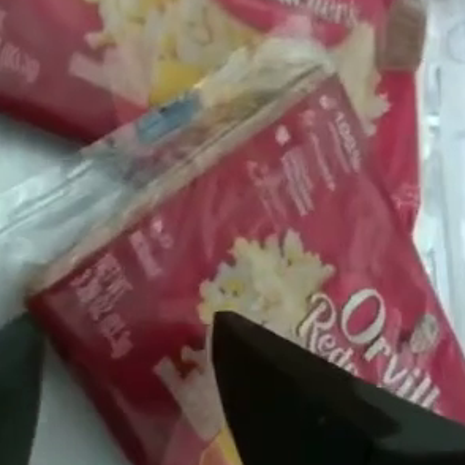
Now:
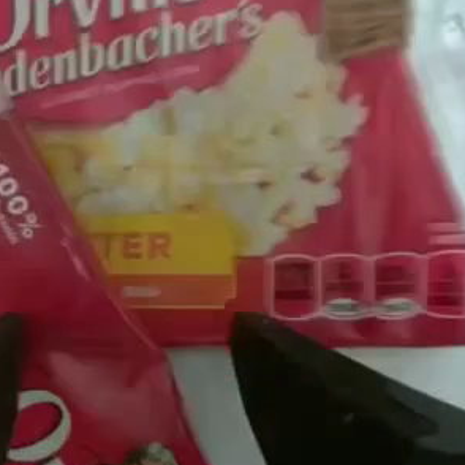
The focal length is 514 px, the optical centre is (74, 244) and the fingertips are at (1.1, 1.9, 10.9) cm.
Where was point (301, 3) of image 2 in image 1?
[376, 23]
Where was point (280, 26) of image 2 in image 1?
[364, 30]
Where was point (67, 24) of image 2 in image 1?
out of view
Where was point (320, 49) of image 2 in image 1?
[375, 57]
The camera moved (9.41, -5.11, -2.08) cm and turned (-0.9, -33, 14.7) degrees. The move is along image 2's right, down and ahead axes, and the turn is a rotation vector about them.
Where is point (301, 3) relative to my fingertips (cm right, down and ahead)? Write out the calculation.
In image 1: (376, 23)
Lens distortion: small
With the camera's turn undone = (376, 23) rotated by (0.9, 33, -14.7) degrees = (927, -359)
Shift in x = 927 − 301 = 626 px
Pixels from centre = 927 − 74 = 853 px
Depth = (focal length × move right − pixels from centre × move ahead) ÷ shift = (514 × 9.41 − 853 × (-2.08)) ÷ 626 = (4836.74 − (-1774.24)) ÷ 626 = 6610.98 ÷ 626 = 10.6 cm
Right of the camera = (x − centre x) × depth ÷ focal length = (301 − 74) × 10.6 ÷ 514 = 4.7 cm
Down from the camera = (y − centre y) × depth ÷ focal length = (3 − 244) × 10.6 ÷ 514 = -5.0 cm
From the fingertips = (right, down, depth) − fingertips = (4.7, -5.0, 10.6) − (1.1, 1.9, 10.9) = (3.6, -6.9, -0.3) cm
Between the fingers? no
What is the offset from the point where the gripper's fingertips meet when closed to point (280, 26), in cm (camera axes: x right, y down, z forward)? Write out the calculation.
In image 1: (364, 30)
Lens distortion: small
With the camera's turn undone = (364, 30) rotated by (0.9, 33, -14.7) degrees = (894, -329)
Shift in x = 894 − 280 = 614 px
Pixels from centre = 894 − 74 = 820 px
Depth = (focal length × move right − pixels from centre × move ahead) ÷ shift = (514 × 9.41 − 820 × (-2.08)) ÷ 614 = (4836.74 − (-1705.6)) ÷ 614 = 6542.34 ÷ 614 = 10.7 cm
Right of the camera = (x − centre x) × depth ÷ focal length = (280 − 74) × 10.7 ÷ 514 = 4.3 cm
Down from the camera = (y − centre y) × depth ÷ focal length = (26 − 244) × 10.7 ÷ 514 = -4.5 cm
From the fingertips = (right, down, depth) − fingertips = (4.3, -4.5, 10.7) − (1.1, 1.9, 10.9) = (3.2, -6.4, -0.2) cm
Between the fingers? no
